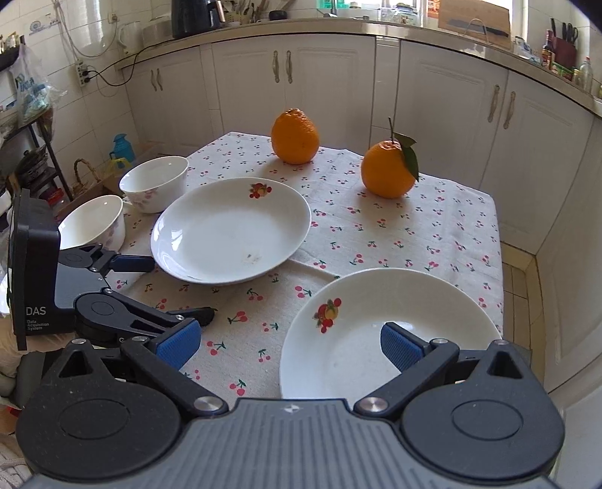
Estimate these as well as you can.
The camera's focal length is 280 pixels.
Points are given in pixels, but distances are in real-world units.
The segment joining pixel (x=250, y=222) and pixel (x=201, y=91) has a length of 1229 millimetres.
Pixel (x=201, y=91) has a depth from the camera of 1190 millimetres.
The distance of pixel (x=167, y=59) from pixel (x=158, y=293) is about 1477 millimetres.
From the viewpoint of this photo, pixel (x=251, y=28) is 826 millimetres away.
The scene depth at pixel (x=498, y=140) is 714 millimetres.
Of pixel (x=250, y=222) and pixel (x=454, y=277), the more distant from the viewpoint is pixel (x=250, y=222).
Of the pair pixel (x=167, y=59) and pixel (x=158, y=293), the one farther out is pixel (x=167, y=59).
